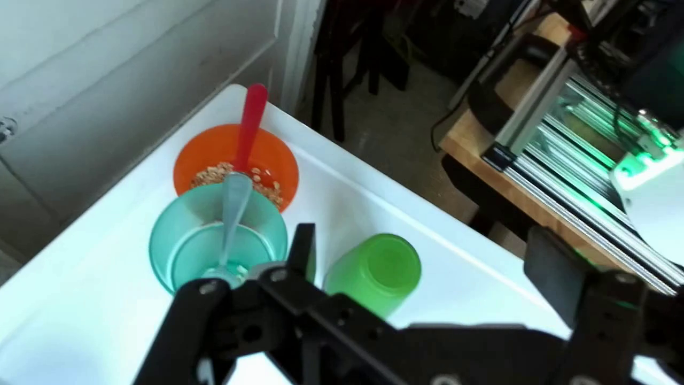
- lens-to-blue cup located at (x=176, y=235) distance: 237 millimetres
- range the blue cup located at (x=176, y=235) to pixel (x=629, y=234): 560 millimetres
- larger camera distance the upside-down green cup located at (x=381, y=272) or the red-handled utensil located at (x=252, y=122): The red-handled utensil
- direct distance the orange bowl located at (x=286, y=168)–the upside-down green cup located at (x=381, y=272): 159 millimetres
